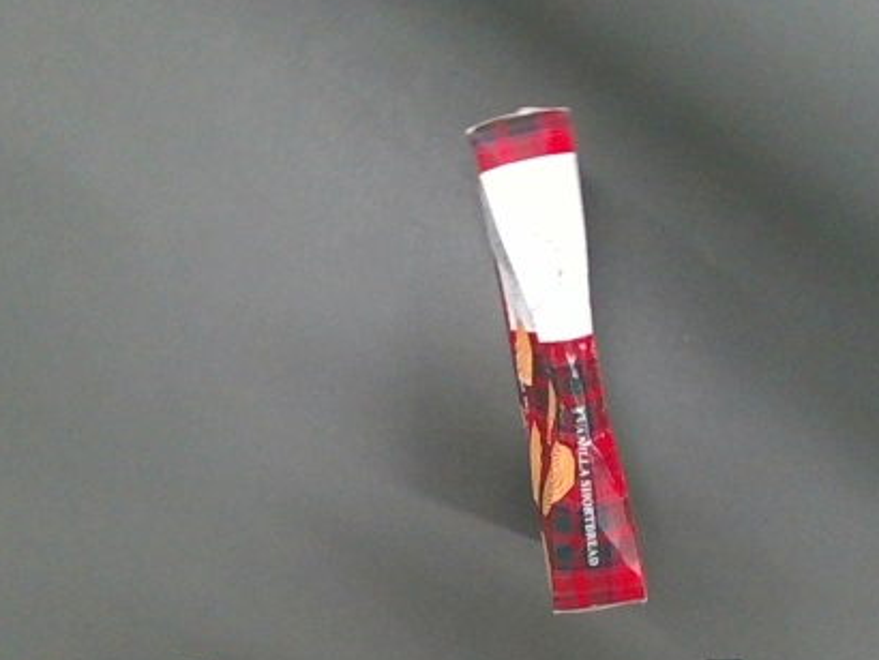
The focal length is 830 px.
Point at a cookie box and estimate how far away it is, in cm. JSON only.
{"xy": [554, 361], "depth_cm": 34.5}
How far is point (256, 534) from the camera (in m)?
0.466
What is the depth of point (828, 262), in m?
0.438
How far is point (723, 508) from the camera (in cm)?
45.8
